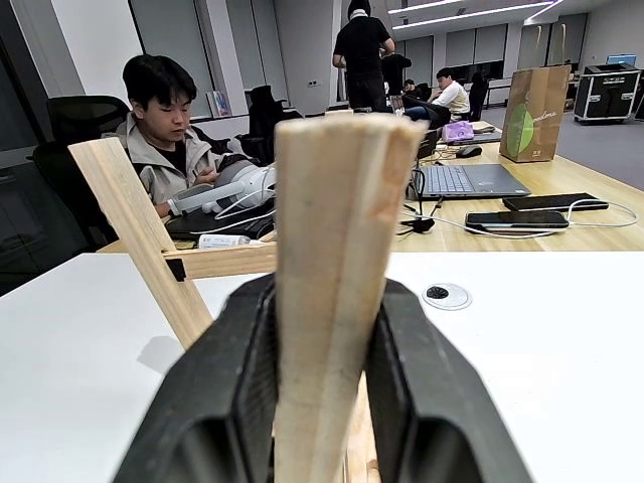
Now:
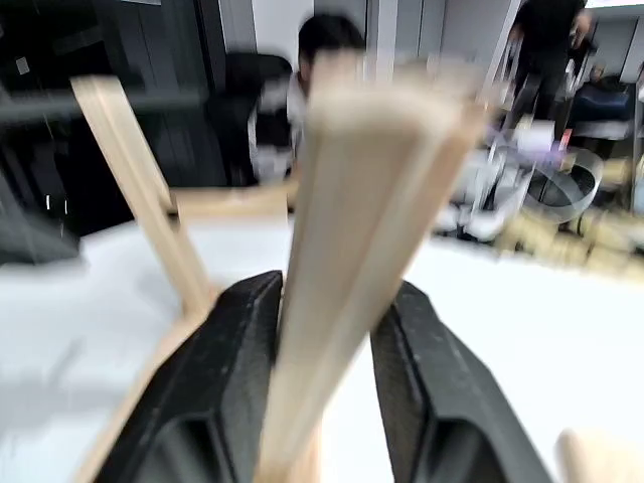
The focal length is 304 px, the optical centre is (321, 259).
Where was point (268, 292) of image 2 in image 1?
on the gripper
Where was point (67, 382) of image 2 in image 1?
out of view
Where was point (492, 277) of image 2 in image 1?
hidden
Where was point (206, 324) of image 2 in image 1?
on the gripper
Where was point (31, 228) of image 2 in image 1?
out of view
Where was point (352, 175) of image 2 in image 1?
moved
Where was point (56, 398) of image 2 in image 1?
out of view
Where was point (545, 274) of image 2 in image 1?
hidden
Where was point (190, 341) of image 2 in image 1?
on the gripper
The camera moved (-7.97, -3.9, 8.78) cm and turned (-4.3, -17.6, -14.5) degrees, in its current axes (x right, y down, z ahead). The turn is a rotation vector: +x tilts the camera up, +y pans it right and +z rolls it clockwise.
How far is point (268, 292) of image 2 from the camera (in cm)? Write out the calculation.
Match in image 1: it moves with the camera, so can't triangulate
Estimated depth ≈ 8.1 cm
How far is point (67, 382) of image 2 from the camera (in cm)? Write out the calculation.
Match in image 1: out of view, so can't triangulate
Estimated depth ≈ 25.9 cm
